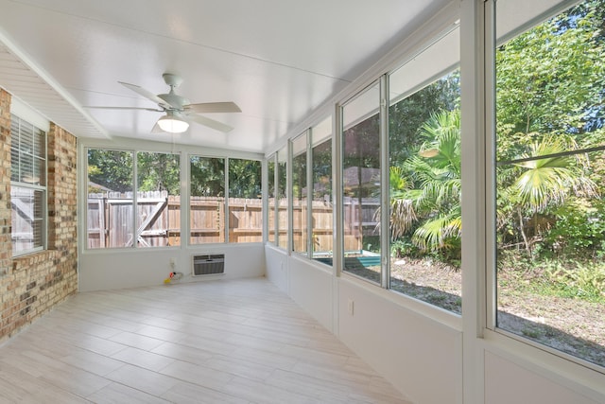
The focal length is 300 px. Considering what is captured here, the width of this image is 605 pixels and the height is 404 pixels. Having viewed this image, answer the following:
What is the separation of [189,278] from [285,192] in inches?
96.4

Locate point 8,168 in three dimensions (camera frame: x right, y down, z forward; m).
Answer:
(-2.99, -0.34, 3.06)

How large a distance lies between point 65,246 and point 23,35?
11.0 ft

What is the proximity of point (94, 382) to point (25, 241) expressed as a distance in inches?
93.8

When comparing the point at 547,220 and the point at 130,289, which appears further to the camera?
the point at 130,289

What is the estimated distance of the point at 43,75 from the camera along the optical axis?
8.68 feet

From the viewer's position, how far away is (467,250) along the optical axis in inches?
64.1

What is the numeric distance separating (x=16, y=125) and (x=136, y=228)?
7.65 feet

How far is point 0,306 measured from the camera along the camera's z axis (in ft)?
9.45

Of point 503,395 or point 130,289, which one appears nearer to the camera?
point 503,395

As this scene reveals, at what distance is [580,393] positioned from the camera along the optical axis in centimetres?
115

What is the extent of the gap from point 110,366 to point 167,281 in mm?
2959

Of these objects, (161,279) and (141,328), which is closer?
(141,328)

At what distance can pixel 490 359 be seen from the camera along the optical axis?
1488 millimetres

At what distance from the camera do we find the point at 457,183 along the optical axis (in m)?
1.81

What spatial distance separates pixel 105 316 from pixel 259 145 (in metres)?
3.48

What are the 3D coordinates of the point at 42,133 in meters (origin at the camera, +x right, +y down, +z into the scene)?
(-3.47, -0.91, 4.01)

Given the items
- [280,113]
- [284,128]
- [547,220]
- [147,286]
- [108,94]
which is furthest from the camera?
[147,286]

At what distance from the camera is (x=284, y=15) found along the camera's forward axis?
186 cm

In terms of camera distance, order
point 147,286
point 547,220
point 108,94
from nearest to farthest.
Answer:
1. point 547,220
2. point 108,94
3. point 147,286

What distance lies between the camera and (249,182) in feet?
20.4

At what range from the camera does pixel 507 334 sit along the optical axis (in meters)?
1.48

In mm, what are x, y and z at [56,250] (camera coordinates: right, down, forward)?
(-3377, 661, 4129)
